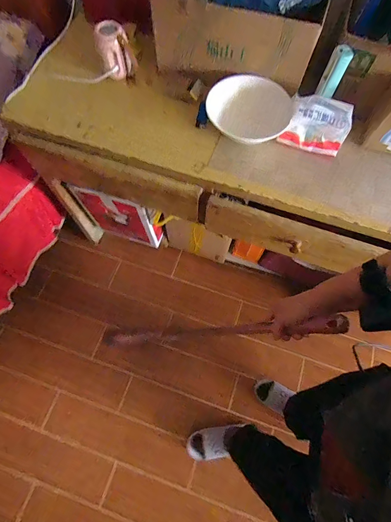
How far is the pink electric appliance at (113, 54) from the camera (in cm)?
72.1
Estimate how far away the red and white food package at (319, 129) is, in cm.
67.0
